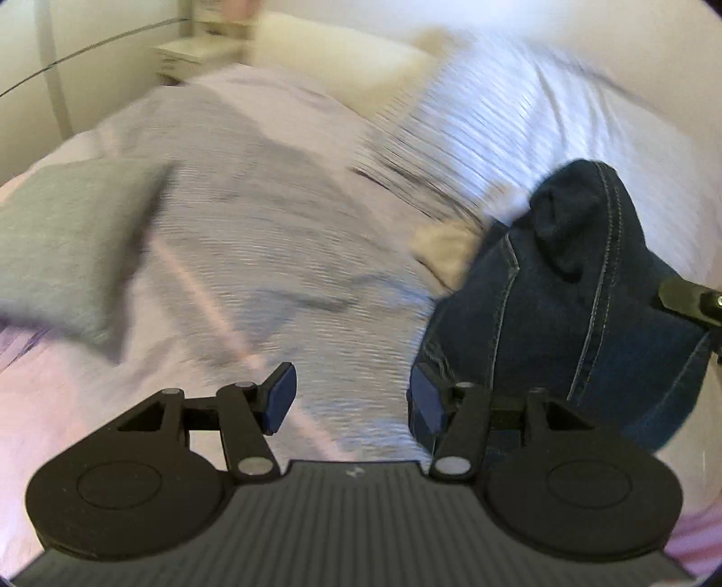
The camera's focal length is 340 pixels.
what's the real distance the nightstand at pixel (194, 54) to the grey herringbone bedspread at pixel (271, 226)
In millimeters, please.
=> 1071 mm
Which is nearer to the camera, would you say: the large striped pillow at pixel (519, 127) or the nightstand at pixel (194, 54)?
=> the large striped pillow
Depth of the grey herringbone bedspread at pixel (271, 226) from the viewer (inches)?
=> 21.3 in
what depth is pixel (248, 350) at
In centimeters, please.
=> 42.9 cm
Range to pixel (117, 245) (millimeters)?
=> 400 mm
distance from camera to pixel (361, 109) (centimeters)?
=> 76.3 cm
